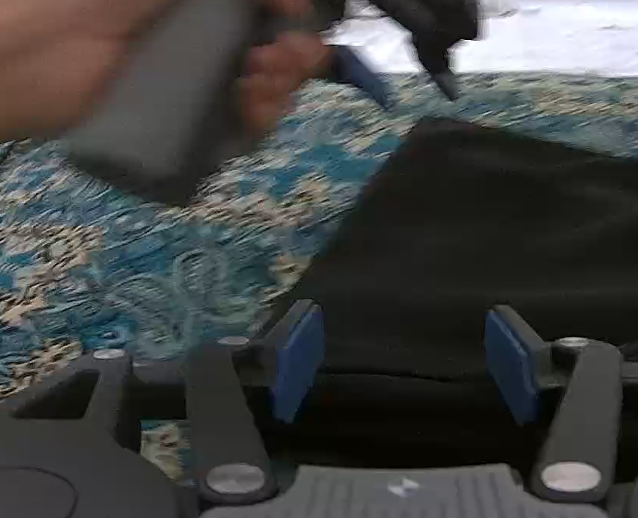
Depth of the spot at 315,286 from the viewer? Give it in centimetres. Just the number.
22.8
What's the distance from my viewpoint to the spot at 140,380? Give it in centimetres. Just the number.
9.0
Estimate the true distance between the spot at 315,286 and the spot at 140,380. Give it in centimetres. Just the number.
14.1
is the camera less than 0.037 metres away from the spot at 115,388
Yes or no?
No.
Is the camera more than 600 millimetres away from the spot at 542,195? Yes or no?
No.
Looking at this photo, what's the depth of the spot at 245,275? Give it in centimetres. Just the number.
27.4
